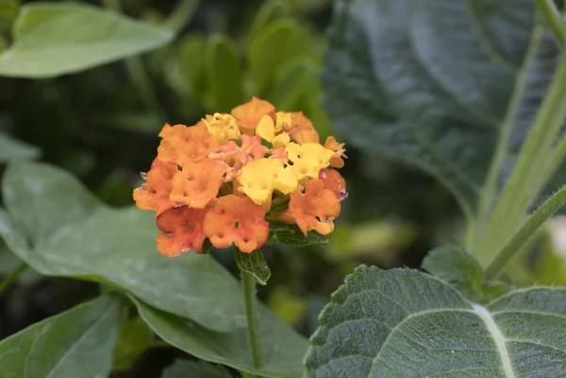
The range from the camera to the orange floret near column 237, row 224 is 0.136m.
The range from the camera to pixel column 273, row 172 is 0.136m.
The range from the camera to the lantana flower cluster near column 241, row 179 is 0.136m.
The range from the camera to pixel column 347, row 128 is 0.201m.
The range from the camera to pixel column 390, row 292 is 0.144m.
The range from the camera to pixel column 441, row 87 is 0.203m.
